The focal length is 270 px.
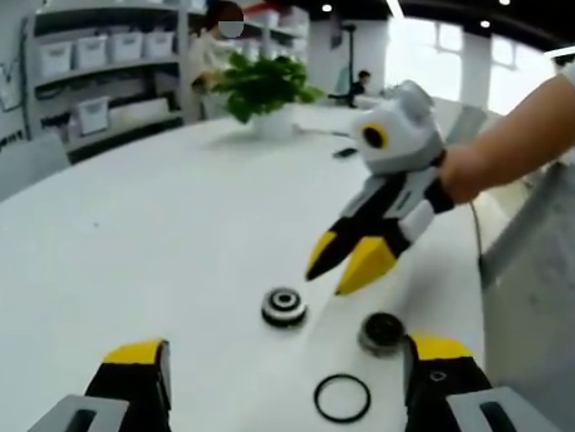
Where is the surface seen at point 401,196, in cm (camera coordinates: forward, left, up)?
(21.1, -9.6, 1.7)

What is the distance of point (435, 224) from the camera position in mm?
402

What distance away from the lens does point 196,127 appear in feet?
3.92

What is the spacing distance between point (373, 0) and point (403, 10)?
61.3 centimetres

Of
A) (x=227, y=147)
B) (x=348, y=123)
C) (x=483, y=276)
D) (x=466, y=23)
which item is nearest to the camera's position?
(x=483, y=276)

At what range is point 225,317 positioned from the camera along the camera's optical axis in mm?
246

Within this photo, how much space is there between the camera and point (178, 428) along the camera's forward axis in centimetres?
14.0

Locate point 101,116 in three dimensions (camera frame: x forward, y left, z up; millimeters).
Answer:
(1742, 1569, 849)

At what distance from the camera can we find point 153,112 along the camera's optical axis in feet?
7.41

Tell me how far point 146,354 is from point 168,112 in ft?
9.08

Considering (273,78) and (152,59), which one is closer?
(273,78)

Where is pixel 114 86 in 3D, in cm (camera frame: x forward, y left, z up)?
(201.6, 170.3, 129.5)

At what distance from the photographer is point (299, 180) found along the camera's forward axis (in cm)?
56.0

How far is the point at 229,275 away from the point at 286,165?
401 mm

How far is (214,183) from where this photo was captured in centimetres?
54.2

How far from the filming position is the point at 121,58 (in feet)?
5.12

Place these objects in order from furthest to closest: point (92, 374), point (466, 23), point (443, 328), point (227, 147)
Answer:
point (466, 23)
point (227, 147)
point (443, 328)
point (92, 374)

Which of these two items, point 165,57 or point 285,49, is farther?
point 285,49

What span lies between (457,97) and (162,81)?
15.513 feet

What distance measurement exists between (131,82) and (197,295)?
2.82 metres

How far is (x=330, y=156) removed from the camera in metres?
0.72

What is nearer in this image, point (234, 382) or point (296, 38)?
point (234, 382)

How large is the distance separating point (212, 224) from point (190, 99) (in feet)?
7.34
